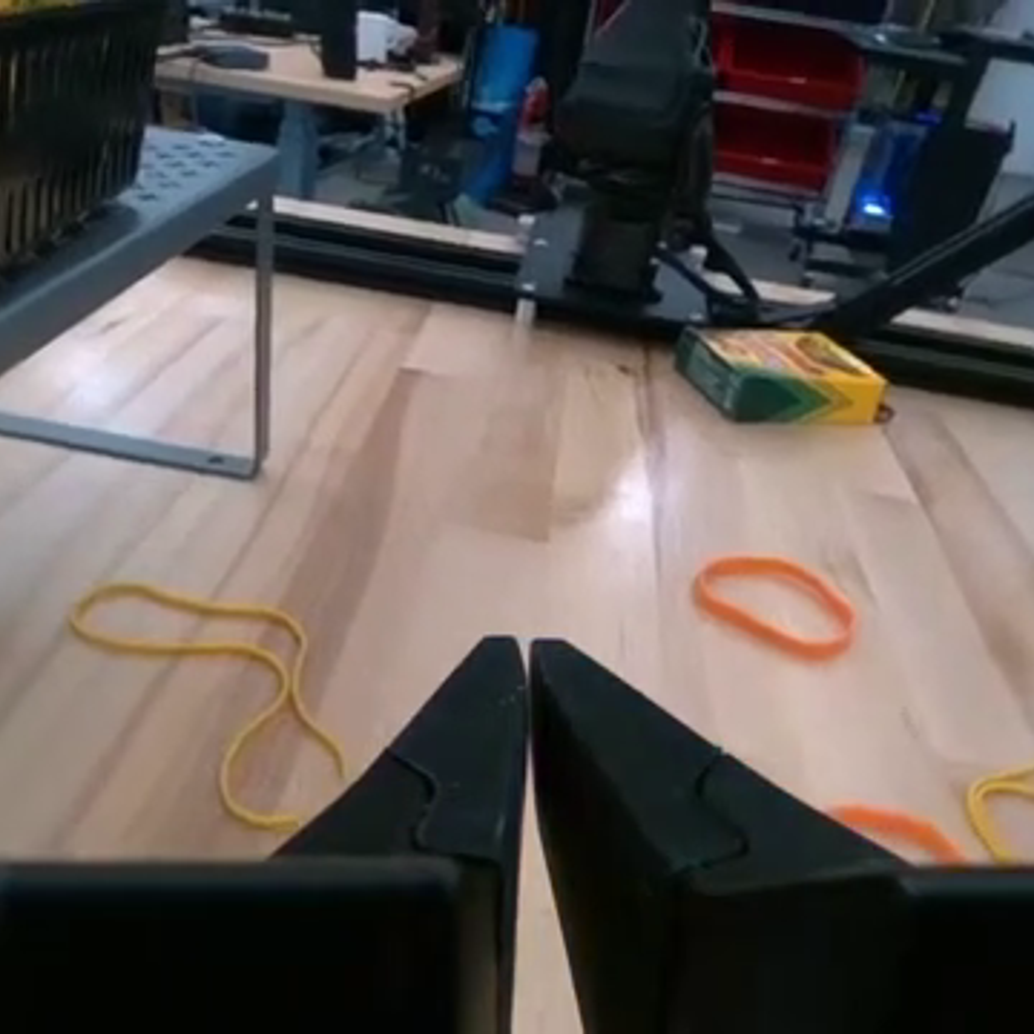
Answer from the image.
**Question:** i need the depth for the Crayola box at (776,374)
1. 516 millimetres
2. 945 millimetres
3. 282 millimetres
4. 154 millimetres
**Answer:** 1

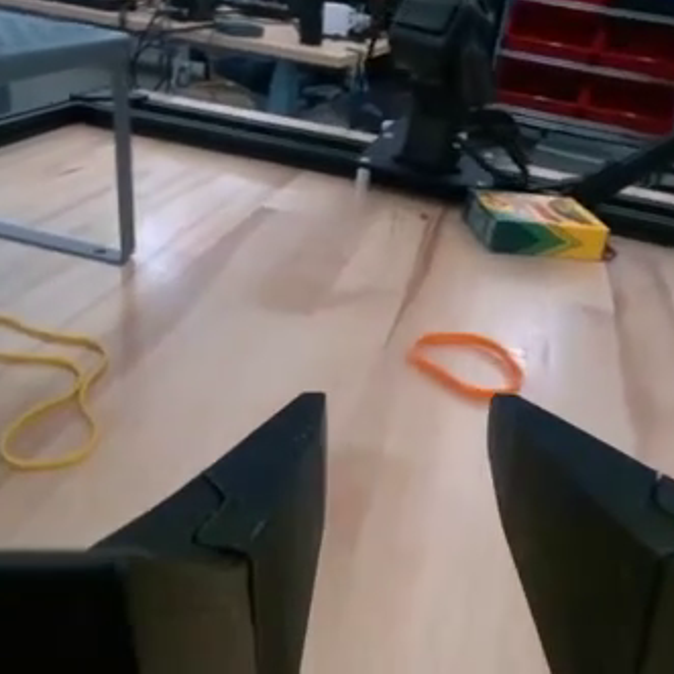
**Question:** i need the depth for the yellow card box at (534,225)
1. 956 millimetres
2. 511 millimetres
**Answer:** 2

